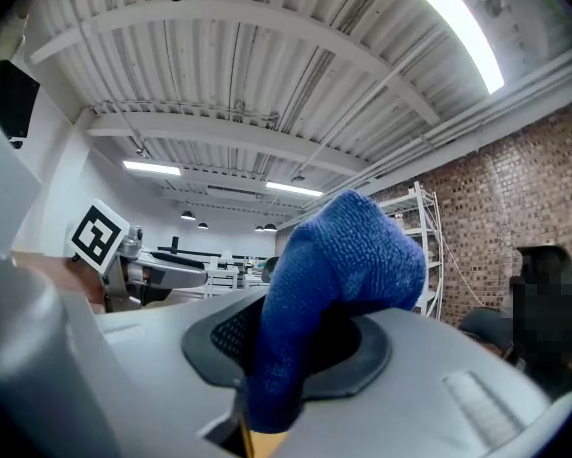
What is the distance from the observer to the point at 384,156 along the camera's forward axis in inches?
92.68

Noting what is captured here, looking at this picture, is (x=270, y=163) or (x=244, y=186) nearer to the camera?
(x=270, y=163)

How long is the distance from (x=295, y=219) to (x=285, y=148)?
2.98 m

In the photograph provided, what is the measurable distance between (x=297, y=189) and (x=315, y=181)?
873 millimetres

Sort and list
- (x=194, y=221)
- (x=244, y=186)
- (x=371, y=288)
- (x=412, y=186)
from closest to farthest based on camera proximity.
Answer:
(x=371, y=288) → (x=412, y=186) → (x=244, y=186) → (x=194, y=221)

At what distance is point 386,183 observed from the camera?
7.824 feet

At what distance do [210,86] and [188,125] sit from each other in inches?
24.35

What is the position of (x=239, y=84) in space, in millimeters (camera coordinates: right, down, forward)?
(-546, -1617, 1222)

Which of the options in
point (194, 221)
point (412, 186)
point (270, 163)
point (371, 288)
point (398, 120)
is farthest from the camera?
point (194, 221)

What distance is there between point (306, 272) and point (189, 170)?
13.659ft

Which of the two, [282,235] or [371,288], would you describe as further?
[282,235]

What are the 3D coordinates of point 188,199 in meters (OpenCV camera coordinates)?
(-2.947, -0.836, 4.039)

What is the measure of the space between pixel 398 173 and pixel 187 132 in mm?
3340

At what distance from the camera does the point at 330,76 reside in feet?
3.58

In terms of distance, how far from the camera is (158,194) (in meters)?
3.69

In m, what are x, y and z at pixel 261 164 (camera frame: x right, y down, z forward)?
(-0.526, -1.357, 2.979)

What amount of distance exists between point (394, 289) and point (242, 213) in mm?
4941

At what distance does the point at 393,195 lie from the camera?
232.1cm

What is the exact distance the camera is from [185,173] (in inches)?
124.90

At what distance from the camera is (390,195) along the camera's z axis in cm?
237.6

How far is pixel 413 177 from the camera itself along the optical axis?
1908 mm

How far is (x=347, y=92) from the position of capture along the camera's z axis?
126.0cm
